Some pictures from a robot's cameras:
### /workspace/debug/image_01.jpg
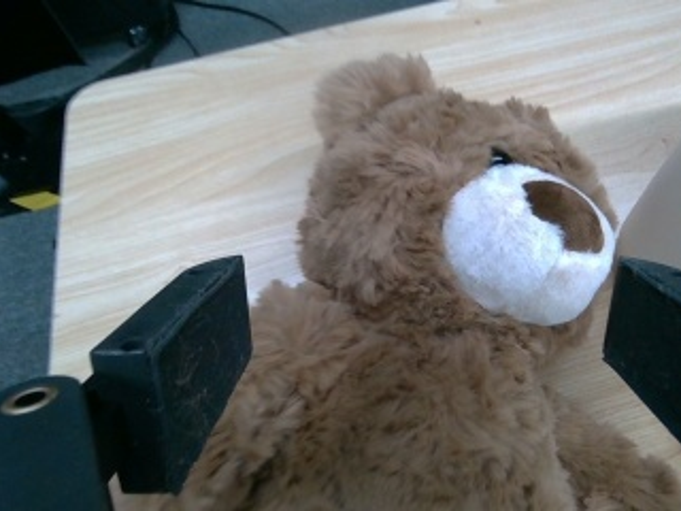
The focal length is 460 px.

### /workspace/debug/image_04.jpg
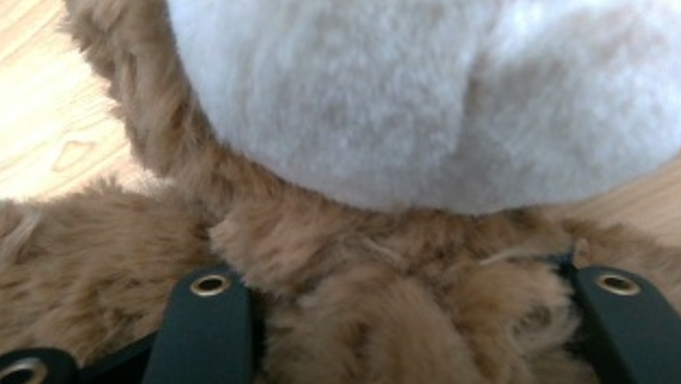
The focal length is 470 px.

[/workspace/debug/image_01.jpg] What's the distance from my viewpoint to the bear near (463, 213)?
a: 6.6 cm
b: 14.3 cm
b
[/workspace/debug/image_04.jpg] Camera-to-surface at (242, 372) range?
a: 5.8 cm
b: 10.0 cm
a
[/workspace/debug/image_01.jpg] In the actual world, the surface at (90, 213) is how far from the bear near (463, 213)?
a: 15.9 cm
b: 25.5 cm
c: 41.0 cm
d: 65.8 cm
b
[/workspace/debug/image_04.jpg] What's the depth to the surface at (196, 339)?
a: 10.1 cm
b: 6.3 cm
b
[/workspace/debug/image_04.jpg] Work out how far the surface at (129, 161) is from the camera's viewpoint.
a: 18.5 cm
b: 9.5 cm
a
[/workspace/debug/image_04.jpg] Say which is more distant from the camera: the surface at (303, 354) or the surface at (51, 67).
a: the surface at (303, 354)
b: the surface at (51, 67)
b
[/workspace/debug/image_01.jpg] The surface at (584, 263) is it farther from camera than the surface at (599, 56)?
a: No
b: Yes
a
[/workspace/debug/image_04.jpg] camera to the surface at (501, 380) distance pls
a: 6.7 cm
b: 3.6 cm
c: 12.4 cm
a
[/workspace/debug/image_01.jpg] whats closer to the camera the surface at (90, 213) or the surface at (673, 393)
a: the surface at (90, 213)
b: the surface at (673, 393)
b
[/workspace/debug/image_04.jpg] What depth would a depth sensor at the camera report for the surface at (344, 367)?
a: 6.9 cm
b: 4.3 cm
a
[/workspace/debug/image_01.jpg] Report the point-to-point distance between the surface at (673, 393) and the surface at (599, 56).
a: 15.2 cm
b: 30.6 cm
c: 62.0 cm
b
